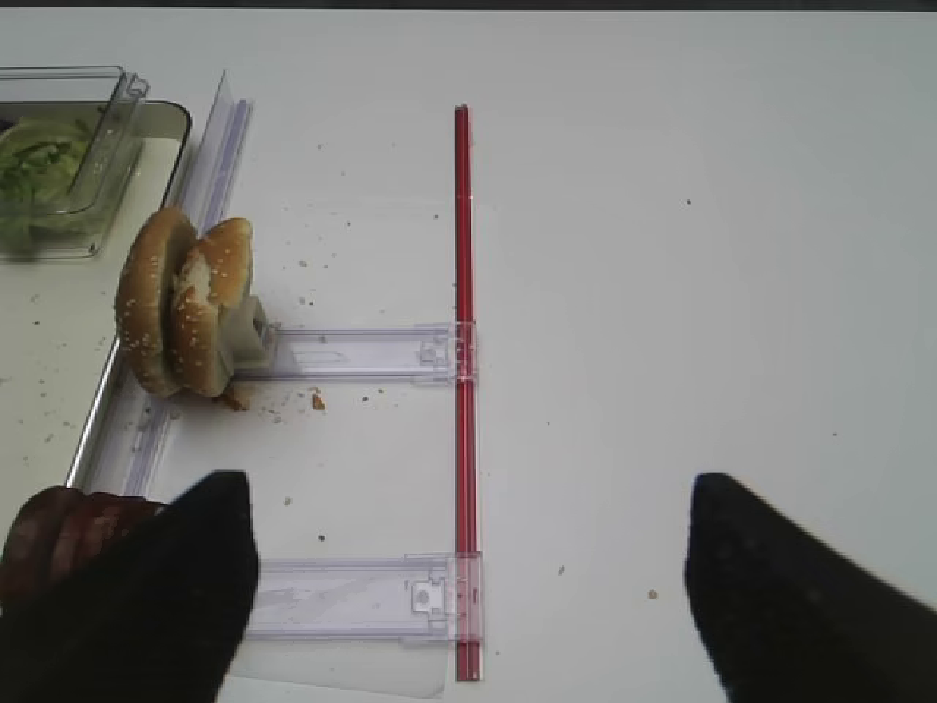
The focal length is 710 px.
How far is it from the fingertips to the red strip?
245 millimetres
